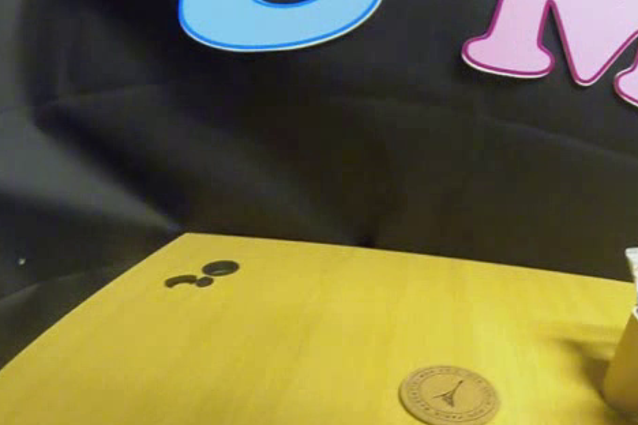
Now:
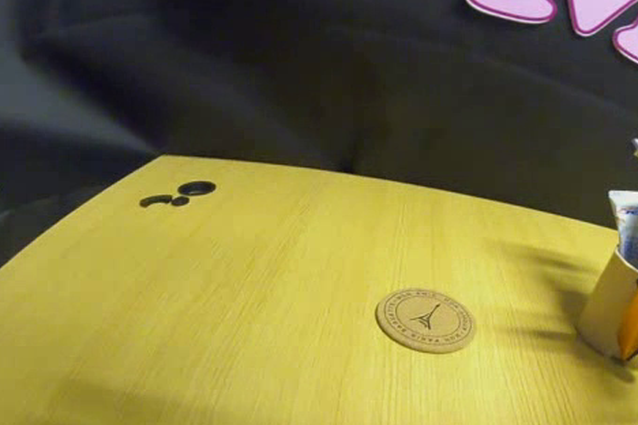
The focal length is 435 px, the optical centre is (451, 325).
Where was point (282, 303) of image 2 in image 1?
[306, 381]
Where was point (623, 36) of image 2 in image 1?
[624, 80]
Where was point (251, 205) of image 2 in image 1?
[274, 284]
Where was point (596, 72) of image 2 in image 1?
[602, 123]
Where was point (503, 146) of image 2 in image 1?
[519, 209]
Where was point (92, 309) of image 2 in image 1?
[119, 386]
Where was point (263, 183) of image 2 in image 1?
[285, 261]
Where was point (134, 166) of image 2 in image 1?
[158, 245]
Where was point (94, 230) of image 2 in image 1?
[121, 307]
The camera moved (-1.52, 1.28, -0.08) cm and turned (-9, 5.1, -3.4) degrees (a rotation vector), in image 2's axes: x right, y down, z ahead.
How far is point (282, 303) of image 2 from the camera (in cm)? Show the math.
Same point in image 1: (306, 381)
Lens distortion: too large to triangulate
Estimated depth ≈ 35.2 cm
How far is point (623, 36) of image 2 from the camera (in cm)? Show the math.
Same point in image 1: (624, 80)
Lens distortion: too large to triangulate
Estimated depth ≈ 42.6 cm
